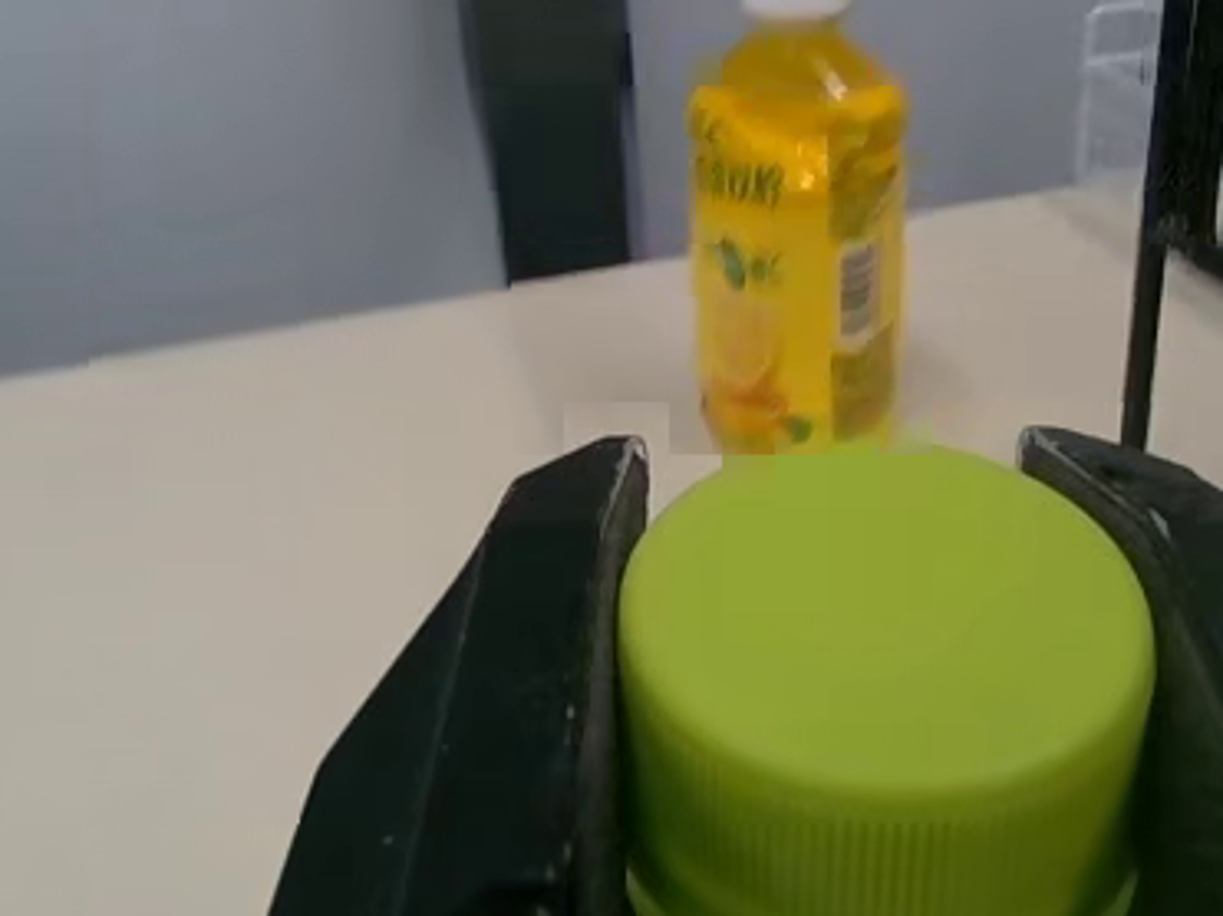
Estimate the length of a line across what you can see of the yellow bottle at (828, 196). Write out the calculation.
Real span ≈ 6.2 cm
Edges: (693, 196), (904, 196)
Span in pixels = 904 - 693 = 211 px
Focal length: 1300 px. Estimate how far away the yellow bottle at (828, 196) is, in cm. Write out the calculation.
Distance from the camera = focal length × real span / span in pixels = 1300 × 6.2 / 211 = 38.2 cm
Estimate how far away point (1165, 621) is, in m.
0.072
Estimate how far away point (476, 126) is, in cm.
66.9
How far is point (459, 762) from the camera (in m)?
0.061
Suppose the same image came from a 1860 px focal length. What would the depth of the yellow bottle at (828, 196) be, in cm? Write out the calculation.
Distance from the camera = focal length × real span / span in pixels = 1860 × 6.2 / 211 = 54.7 cm
